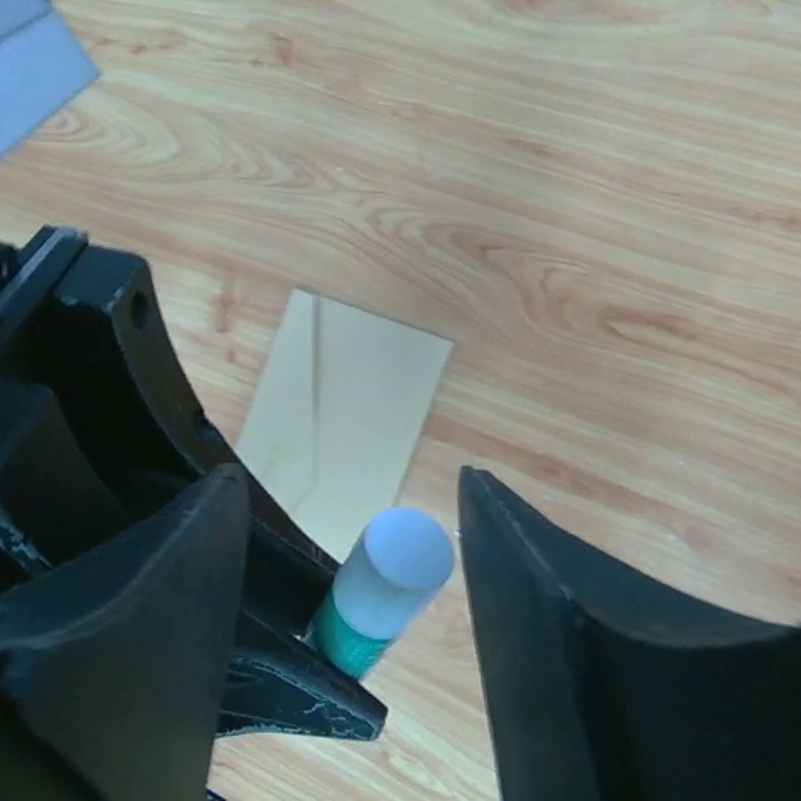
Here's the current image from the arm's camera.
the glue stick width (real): 2 cm.
